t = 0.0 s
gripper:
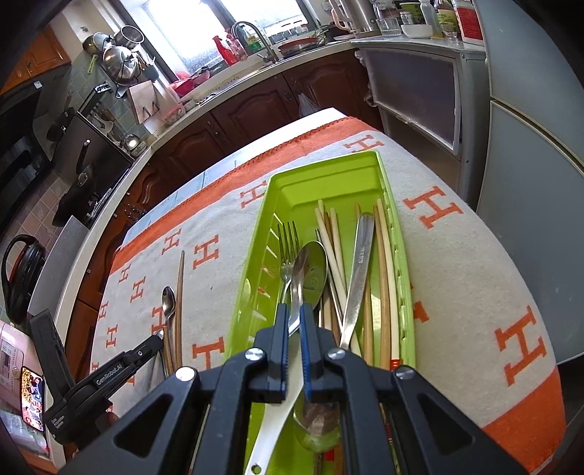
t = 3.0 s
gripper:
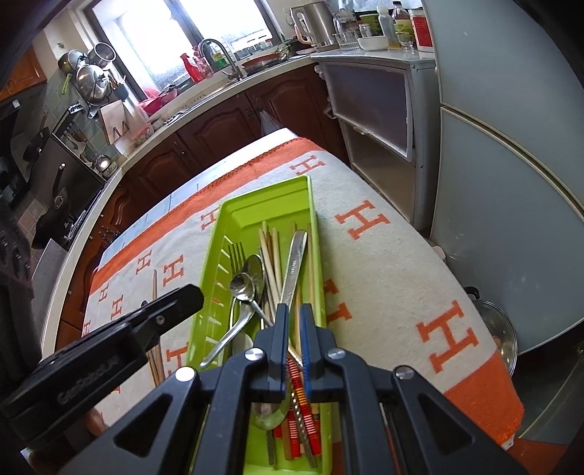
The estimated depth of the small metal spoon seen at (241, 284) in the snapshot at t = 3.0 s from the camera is 22.4 cm.
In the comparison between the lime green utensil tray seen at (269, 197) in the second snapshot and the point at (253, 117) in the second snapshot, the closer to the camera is the lime green utensil tray seen at (269, 197) in the second snapshot.
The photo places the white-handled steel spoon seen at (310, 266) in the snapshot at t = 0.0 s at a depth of 18.3 cm.
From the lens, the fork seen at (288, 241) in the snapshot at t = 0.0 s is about 21.8 cm away.
